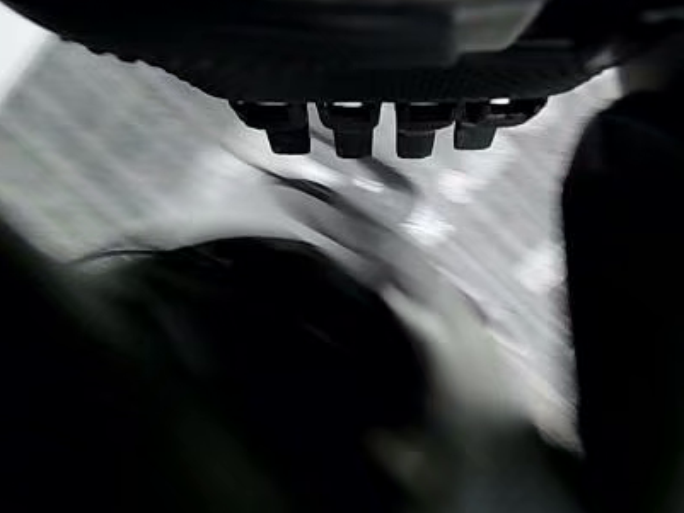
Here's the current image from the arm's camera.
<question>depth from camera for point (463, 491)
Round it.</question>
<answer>Roughly 3 inches.</answer>
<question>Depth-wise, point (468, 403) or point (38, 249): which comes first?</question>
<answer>Point (38, 249) is nearer.</answer>
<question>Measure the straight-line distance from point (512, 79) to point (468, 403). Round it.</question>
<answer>They're about 2 inches apart.</answer>
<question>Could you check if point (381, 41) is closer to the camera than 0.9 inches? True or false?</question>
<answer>False.</answer>
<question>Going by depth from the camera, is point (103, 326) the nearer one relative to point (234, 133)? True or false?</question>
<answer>True.</answer>
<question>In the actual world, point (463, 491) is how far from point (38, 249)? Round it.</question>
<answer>Estimated: 3 inches.</answer>
